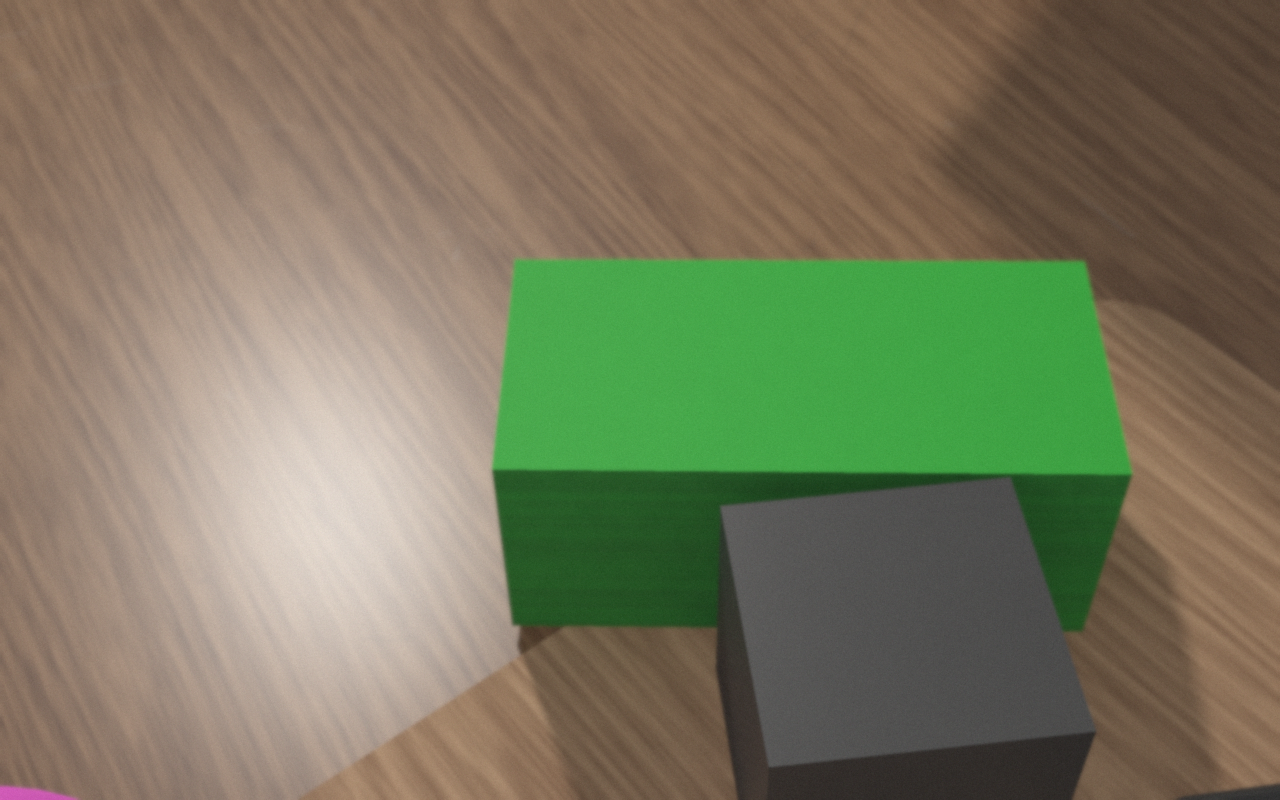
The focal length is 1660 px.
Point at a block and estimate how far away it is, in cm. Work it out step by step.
Location: (786, 416)
Endpoints: (495, 440), (1126, 447)
Span in the image = sqrt((1126 - 495)**2 + (447 - 440)**2) = 631 px
Physical span ~ 8.9 cm
Distance from the camera = focal length * physical span / span in the image = 1660 * 8.9 / 631 = 23.4 cm
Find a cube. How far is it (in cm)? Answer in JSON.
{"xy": [894, 650], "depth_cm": 21.0}
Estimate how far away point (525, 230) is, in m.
0.329
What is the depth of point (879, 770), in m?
0.203
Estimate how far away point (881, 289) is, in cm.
25.7
